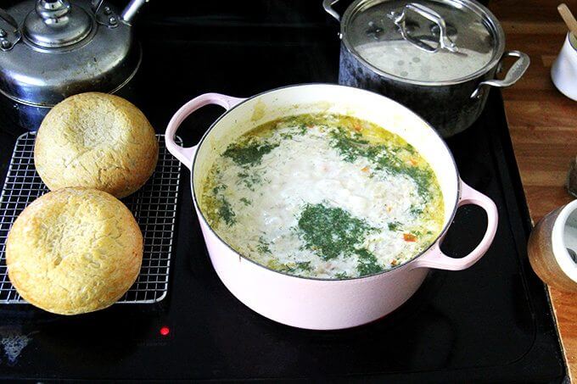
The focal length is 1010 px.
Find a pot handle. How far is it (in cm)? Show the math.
Pixel: (480, 247)
Opposite edges: (439, 269), (490, 199)
Apparent span = √((490 − 439)² + (269 − 199)²) = 87 px
Actual span ≈ 8.8 cm
Depth = focal length × actual span / apparent span = 1010 × 8.8 / 87 = 102.2 cm
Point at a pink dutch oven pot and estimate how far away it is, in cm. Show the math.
Pixel: (313, 290)
Opposite edges: (176, 114), (458, 269)
Apparent span = √((458 − 176)² + (269 − 114)²) = 322 px
Actual span ≈ 34.9 cm
Depth = focal length × actual span / apparent span = 1010 × 34.9 / 322 = 109.5 cm
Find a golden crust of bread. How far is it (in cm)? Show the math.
Pixel: (74, 250)
Opposite edges: (8, 269), (140, 233)
Apparent span = √((140 − 8)² + (269 − 233)²) = 137 px
Actual span ≈ 14.5 cm
Depth = focal length × actual span / apparent span = 1010 × 14.5 / 137 = 106.9 cm
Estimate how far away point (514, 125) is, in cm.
133.3
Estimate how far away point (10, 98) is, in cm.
126.2
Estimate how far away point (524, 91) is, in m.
1.375
